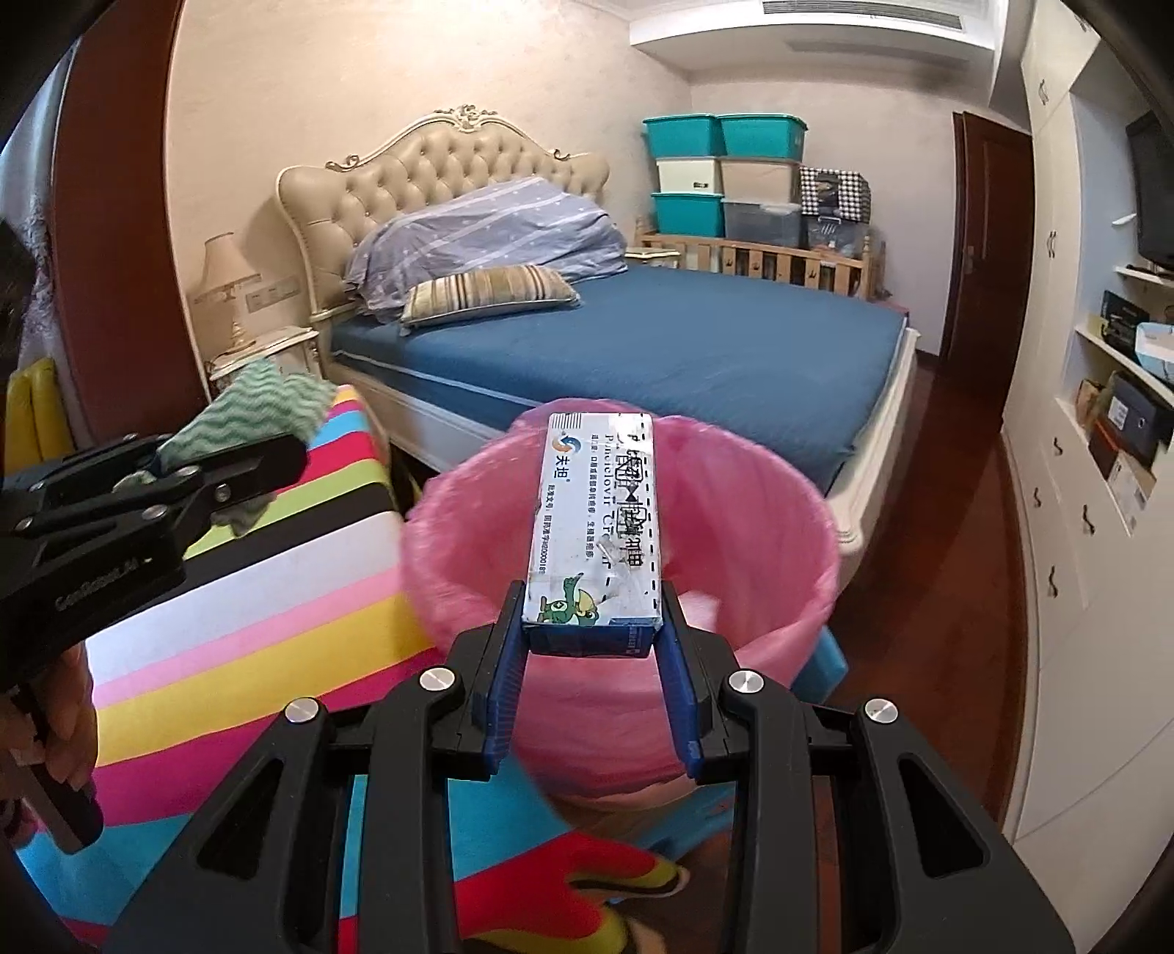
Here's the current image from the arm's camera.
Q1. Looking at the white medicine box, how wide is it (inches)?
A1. Something like 1.3 inches.

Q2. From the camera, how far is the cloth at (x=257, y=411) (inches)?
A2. The cloth at (x=257, y=411) sits about 4.7 inches away.

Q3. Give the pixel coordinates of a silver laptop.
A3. I can't answer that: there isn't a silver laptop in the photo.

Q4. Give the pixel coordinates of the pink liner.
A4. (x=770, y=558)

